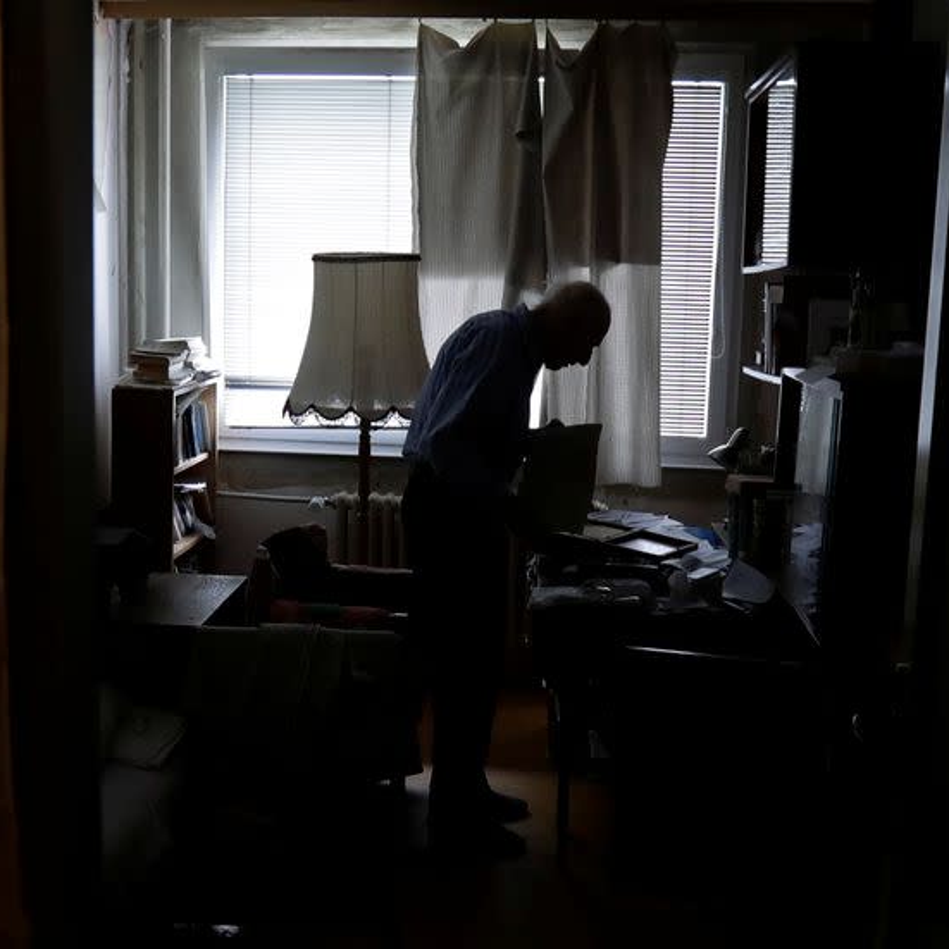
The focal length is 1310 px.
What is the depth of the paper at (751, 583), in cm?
303.5
